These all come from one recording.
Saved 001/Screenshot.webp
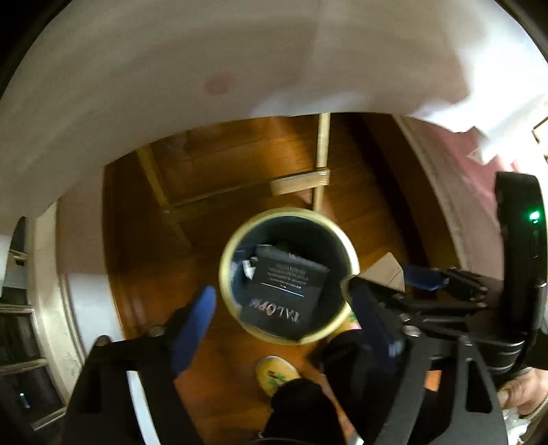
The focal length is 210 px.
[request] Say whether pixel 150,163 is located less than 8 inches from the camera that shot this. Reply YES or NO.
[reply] NO.
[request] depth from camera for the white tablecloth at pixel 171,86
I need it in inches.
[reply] Approximately 2.8 inches.
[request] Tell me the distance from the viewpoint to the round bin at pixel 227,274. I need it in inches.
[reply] Estimated at 13.6 inches.
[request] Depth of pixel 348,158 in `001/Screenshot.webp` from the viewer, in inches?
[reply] 28.3 inches, roughly.
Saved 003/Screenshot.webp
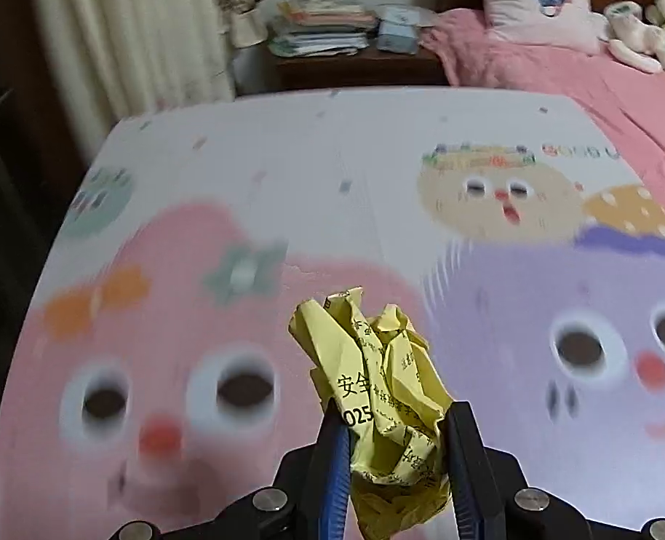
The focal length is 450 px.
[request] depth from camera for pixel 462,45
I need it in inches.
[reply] That's 41.9 inches.
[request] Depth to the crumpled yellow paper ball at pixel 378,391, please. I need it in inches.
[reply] 4.3 inches.
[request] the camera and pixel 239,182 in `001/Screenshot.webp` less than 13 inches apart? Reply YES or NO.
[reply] NO.
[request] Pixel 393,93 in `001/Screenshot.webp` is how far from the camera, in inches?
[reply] It's about 4.3 inches away.
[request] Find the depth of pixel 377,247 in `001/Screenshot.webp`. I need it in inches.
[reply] Approximately 25.6 inches.
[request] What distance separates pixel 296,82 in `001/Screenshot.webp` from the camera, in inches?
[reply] That's 3.8 inches.
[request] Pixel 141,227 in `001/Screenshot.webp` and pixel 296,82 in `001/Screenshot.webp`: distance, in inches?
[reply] Roughly 26.8 inches.
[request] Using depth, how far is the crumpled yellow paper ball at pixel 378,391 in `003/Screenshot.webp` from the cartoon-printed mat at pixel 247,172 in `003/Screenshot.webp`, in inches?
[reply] Somewhere around 14.8 inches.
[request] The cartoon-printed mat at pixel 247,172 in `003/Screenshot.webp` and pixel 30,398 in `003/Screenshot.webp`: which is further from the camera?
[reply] It's the cartoon-printed mat at pixel 247,172 in `003/Screenshot.webp`.
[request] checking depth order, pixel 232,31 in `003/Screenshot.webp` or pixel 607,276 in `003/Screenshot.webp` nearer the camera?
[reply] Closer: pixel 607,276 in `003/Screenshot.webp`
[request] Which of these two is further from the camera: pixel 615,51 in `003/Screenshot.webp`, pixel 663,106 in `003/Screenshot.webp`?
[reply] Pixel 615,51 in `003/Screenshot.webp` is further.
